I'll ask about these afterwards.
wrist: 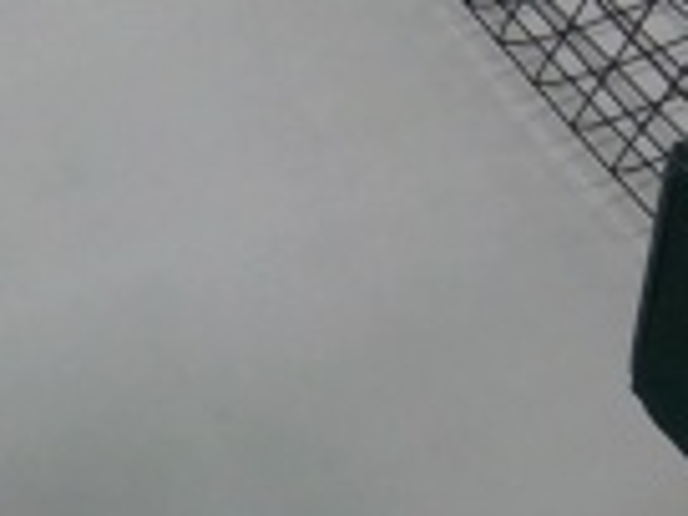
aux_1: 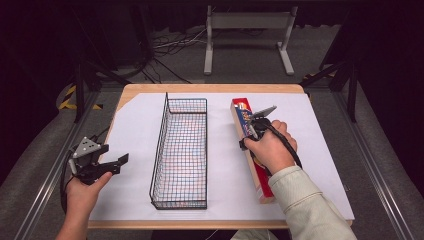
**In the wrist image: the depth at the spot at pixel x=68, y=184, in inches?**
8.5 inches

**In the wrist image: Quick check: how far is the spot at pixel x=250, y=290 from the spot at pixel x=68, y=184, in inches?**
1.7 inches

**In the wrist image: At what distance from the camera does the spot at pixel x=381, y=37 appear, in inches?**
10.0 inches

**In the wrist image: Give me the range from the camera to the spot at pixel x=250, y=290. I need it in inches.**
8.2 inches

